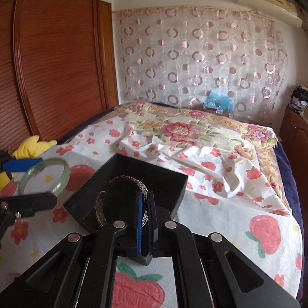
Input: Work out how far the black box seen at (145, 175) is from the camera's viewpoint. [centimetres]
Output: 23.0
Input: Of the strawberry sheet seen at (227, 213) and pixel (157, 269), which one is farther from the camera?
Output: strawberry sheet seen at (227, 213)
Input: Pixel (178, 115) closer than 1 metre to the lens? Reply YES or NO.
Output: NO.
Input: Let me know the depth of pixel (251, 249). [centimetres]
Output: 14.8
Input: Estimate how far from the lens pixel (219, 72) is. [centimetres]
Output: 149.9
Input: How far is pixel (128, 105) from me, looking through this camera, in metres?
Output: 1.306
